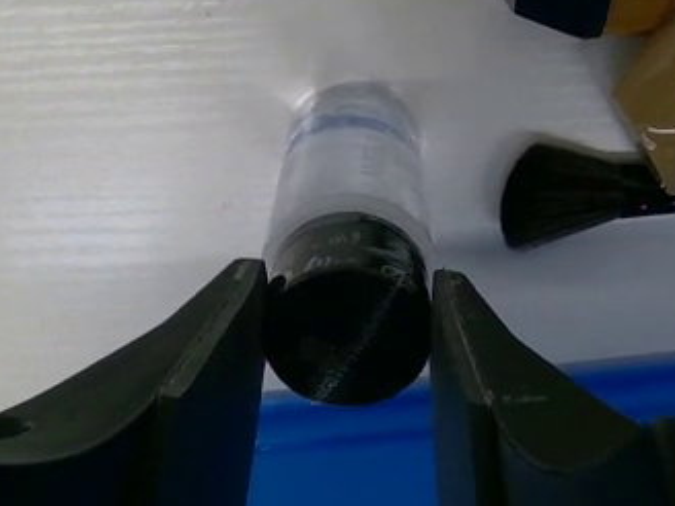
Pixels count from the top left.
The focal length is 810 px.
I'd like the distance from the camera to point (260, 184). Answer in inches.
It's 8.8 in away.

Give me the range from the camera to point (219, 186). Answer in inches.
8.8 in, roughly.

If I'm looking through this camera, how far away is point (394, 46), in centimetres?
Maybe 20.4 cm.

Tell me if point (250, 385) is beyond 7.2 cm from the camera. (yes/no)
yes

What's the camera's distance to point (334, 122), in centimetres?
That's 19.4 cm.

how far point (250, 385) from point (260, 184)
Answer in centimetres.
My estimate is 9.9 cm.

